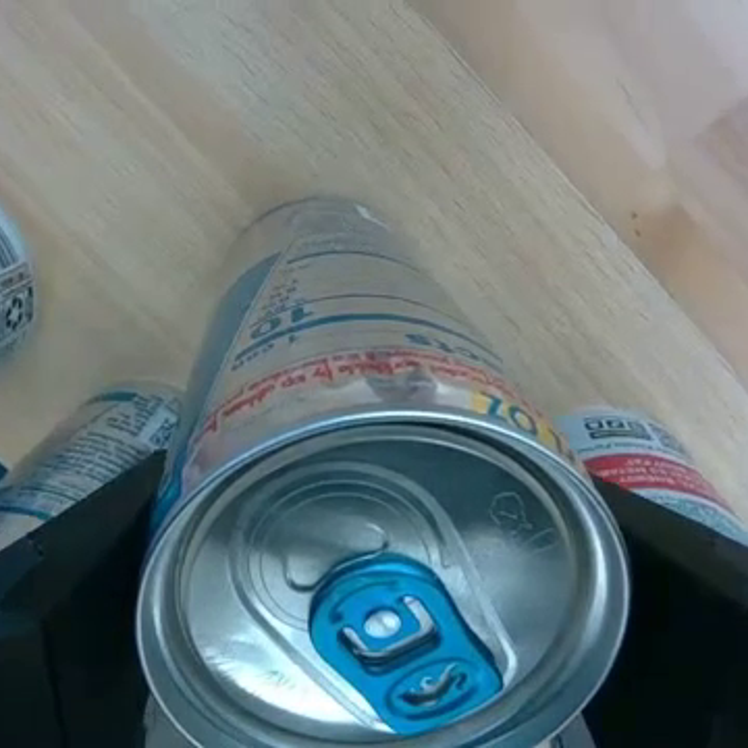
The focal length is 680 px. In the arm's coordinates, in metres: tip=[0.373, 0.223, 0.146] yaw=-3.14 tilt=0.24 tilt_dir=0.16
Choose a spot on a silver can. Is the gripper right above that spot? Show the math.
Silver can: at (377, 562)
Going straight down, the gripper lands at: (359, 489)
Gap right in the picture ≈ 0.006 m
Gap up in the picture ≈ 0.014 m (as if seen from straight overhead; perspective puts the point's pixel below the landing spot)
Picture right, in the arm's axes = (cos(yaw), sin(yaw)) = (cos(-3.14), sin(-3.14)) = (-1.000, -0.002)
Picture up, in the arm's axes = (-sin(yaw), cos(yaw)) = (0.002, -1.000)
Move = gap right × picture right + gap up × picture up = 0.006 × (-1.000, -0.002) + 0.014 × (0.002, -1.000) = (-0.006, -0.014) m
New position = tip + move = (0.373, 0.223) + (-0.006, -0.014) = (0.367, 0.209) m
Length of the move = √((-0.006)² + (-0.014)²) = 0.015 m
Lined up (within 0.02 m)? 0.015 < 0.02, so yes
